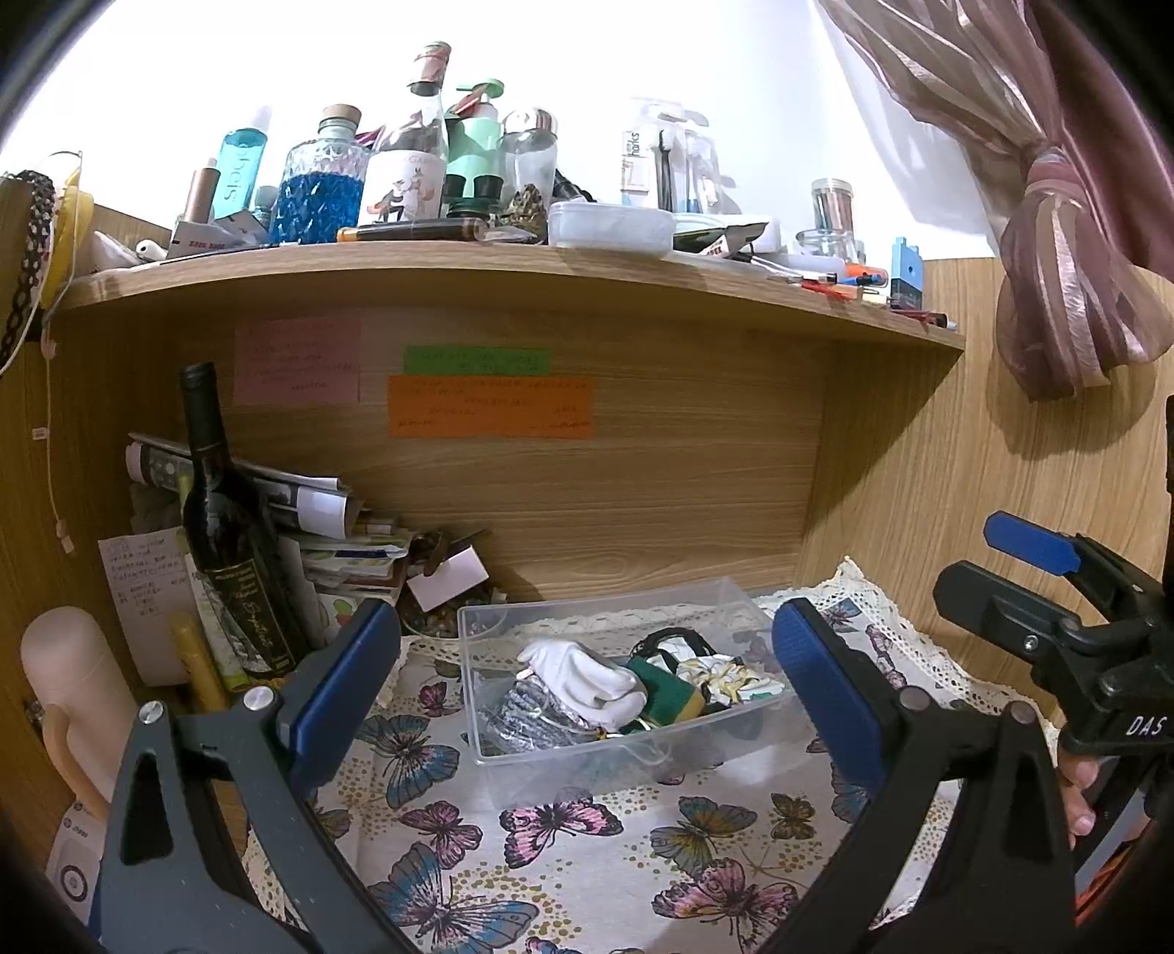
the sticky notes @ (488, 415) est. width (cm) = 6.0
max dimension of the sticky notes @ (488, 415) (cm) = 20.9
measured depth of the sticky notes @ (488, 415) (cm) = 43.7
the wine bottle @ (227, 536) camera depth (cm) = 22.7
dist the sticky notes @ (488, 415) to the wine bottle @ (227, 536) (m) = 0.272
